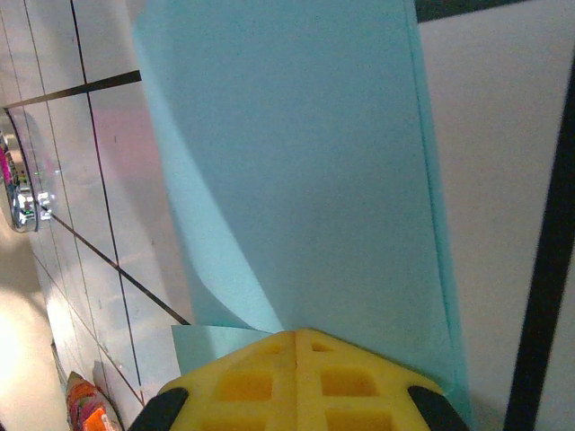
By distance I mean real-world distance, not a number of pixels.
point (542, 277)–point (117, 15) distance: 0.157 m
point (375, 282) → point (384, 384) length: 0.019 m
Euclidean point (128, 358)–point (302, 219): 0.212 m
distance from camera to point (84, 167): 0.213 m
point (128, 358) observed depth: 0.237 m
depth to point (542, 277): 0.051 m
